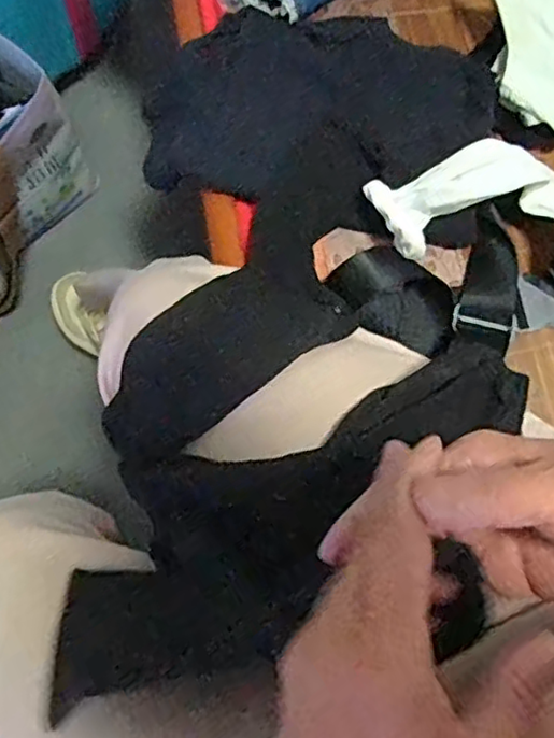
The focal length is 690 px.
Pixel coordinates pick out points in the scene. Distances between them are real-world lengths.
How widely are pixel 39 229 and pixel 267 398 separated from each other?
64.8 centimetres

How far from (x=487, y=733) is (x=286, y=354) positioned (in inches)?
10.88

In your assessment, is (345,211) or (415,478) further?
(345,211)

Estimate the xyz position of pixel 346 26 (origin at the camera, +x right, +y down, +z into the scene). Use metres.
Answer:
(0.059, -0.286, 0.539)

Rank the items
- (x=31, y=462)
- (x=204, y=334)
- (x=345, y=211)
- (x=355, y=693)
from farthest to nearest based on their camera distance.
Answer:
(x=31, y=462)
(x=345, y=211)
(x=204, y=334)
(x=355, y=693)

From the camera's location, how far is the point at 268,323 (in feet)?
1.656

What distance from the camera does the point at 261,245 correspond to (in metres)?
0.538

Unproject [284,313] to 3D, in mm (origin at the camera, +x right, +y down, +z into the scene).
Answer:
(5, -43, 511)

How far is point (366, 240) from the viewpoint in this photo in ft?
1.792

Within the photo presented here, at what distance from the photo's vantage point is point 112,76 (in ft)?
3.332

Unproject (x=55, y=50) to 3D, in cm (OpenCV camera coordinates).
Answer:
(-29.8, -42.7, 86.3)

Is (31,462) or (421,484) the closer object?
(421,484)

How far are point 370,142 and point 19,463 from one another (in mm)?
692

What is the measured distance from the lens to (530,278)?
544 millimetres

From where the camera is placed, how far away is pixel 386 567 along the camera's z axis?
0.846 ft

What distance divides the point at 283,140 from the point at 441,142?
12.8 centimetres

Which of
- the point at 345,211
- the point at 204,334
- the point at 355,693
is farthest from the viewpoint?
the point at 345,211

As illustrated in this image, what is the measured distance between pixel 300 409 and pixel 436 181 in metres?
0.202

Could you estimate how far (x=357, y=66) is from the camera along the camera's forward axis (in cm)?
53.7

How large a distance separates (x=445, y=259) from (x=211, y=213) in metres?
0.192

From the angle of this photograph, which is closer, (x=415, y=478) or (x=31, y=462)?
(x=415, y=478)

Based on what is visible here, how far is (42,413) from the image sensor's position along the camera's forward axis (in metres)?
0.996

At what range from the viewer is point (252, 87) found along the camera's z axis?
554 mm
